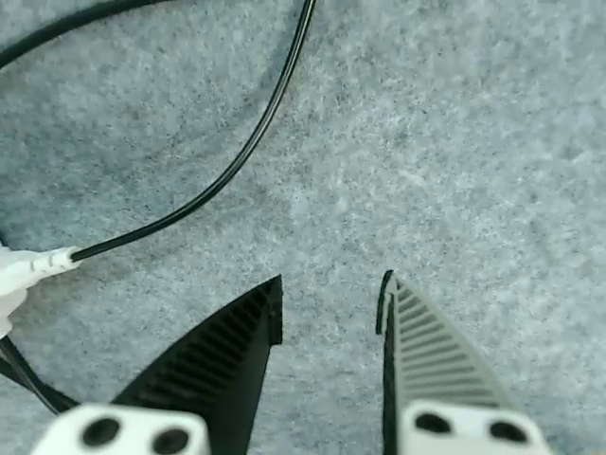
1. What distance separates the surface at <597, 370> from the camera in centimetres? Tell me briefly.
I'd say 18.5cm.
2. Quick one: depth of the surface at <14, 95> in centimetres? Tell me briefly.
I'd say 14.3cm.
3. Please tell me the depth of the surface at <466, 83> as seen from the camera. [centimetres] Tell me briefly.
Approximately 13.7cm.
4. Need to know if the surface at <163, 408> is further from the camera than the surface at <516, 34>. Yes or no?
No.
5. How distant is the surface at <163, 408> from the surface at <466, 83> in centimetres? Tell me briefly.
Around 12.5cm.
